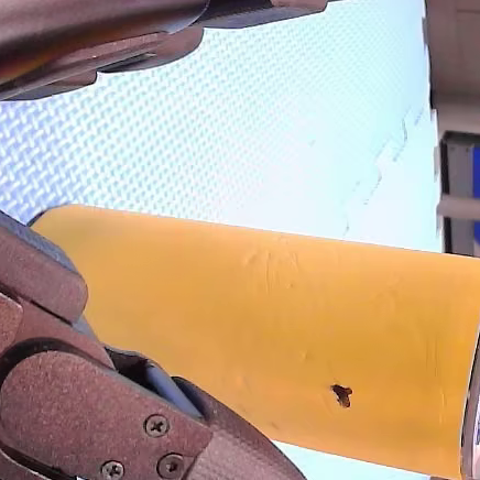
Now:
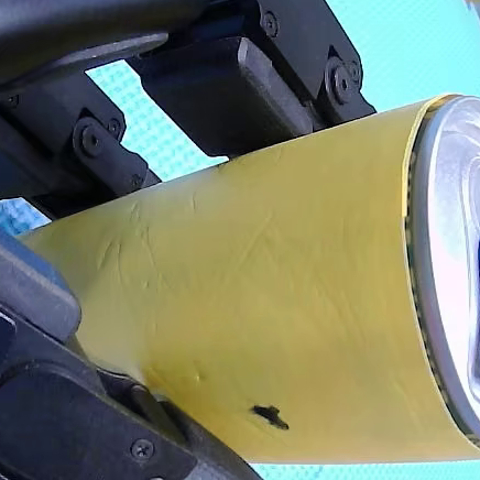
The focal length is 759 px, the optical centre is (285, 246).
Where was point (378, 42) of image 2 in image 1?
[346, 20]
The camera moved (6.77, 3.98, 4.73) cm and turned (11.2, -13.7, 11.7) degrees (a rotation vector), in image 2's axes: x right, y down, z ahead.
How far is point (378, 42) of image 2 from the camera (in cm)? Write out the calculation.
Same point in image 1: (346, 20)
Lens distortion: too large to triangulate
Depth ≈ 36.4 cm
